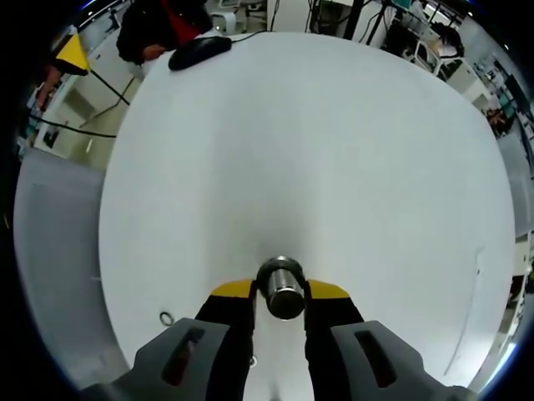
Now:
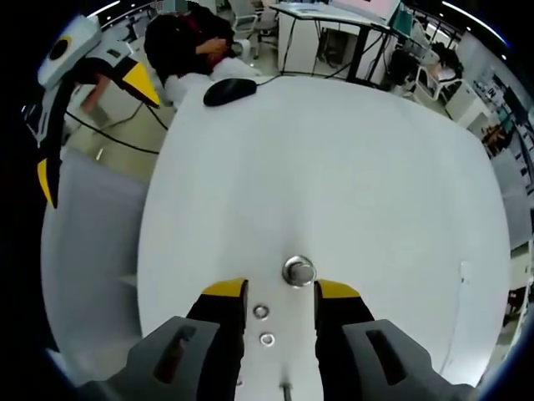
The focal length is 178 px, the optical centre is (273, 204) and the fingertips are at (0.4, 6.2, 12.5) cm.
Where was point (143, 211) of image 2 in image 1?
[101, 202]
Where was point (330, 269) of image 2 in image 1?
[330, 264]
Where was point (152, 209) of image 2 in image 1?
[110, 196]
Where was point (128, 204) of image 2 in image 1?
[89, 195]
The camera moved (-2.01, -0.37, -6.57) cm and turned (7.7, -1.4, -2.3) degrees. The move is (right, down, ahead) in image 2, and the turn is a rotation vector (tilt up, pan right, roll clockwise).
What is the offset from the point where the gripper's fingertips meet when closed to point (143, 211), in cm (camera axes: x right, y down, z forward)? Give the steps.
In image 1: (101, 202)
Lens distortion: too large to triangulate
Depth by eye ≈ 22.3 cm
Right of the camera ≈ -20.1 cm
Down from the camera ≈ 1.1 cm
From the fingertips = (right, down, depth) - fingertips = (-20.1, 1.1, 22.3) - (0.4, 6.2, 12.5) = (-20.5, -5.1, 9.8) cm
If I closed now, would that point be between the fingertips? no
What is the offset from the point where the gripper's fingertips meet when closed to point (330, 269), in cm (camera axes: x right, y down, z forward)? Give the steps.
In image 1: (330, 264)
Lens distortion: small
Without the rotation = (330, 264) rotated by (-7.7, 1.4, 2.3) degrees = (335, 295)
Shift in y = 295 - 269 = 26 px
Pixels from centre = 295 - 204 = 91 px
Depth = (focal length × move down - pixels from centre × move ahead) / shift = (178 × (-0.37) - 91 × (-6.57)) / 26 = (-65.86 - (-597.87)) / 26 = 532.01 / 26 = 20.5 cm
Right of the camera ≈ 7.3 cm
Down from the camera ≈ 8.1 cm
From the fingertips = (right, down, depth) - fingertips = (7.3, 8.1, 20.5) - (0.4, 6.2, 12.5) = (6.9, 1.9, 8.0) cm
If I closed now, would that point be between the fingertips? no
